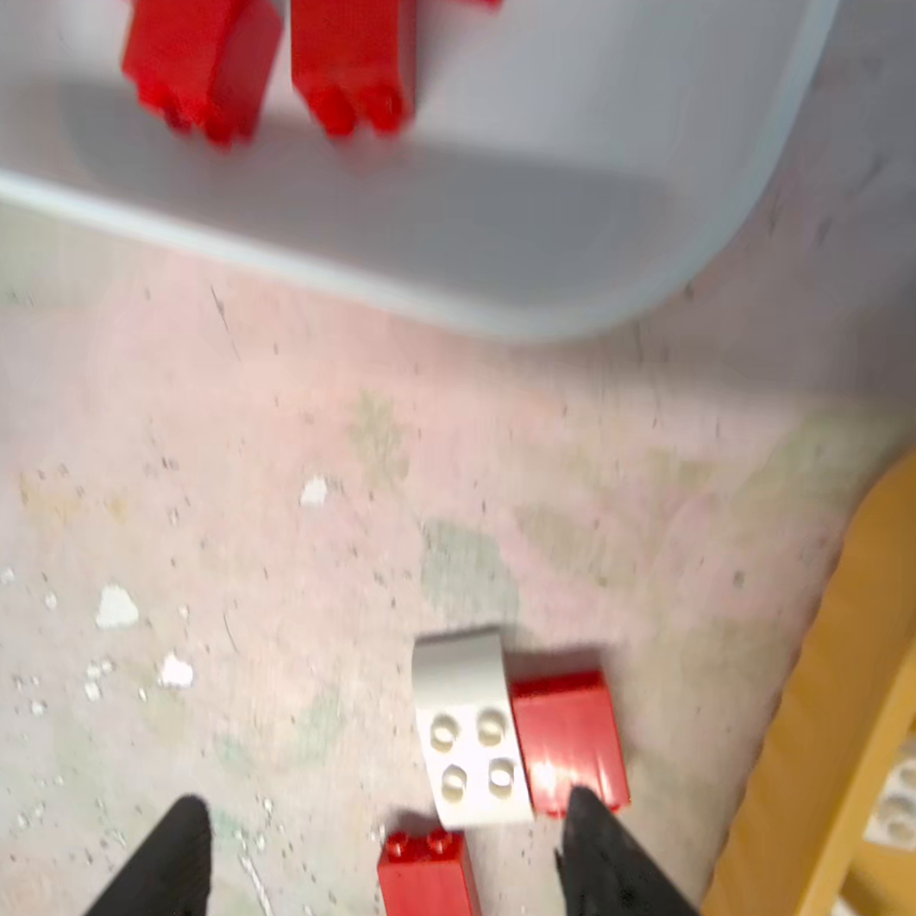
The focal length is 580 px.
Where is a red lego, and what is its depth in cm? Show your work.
Location: (428, 887)
Opposite edges: (385, 911), (476, 891)
Size in pixels = √((476 − 385)² + (911 − 891)²) = 93 px
Real size ≈ 3.4 cm
Depth = focal length × real size ÷ size in pixels = 580 × 3.4 ÷ 93 = 21.2 cm
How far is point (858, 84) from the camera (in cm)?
16.8
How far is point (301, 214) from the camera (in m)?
0.20
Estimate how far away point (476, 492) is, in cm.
20.5
